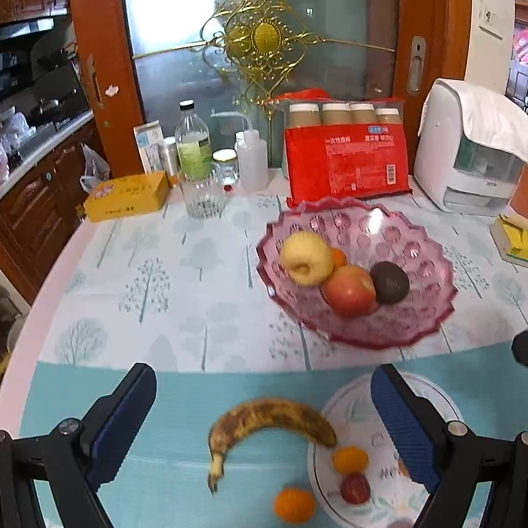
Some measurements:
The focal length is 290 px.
1. Imagine a barrier running down the right edge of the frame. Which would be nearer to it sideways, the dark avocado near x=389, y=282 or the spotted banana near x=271, y=422?
The dark avocado.
2. Turned upside down by a half turn, would the image show the dark avocado near x=389, y=282 in its right half?
No.
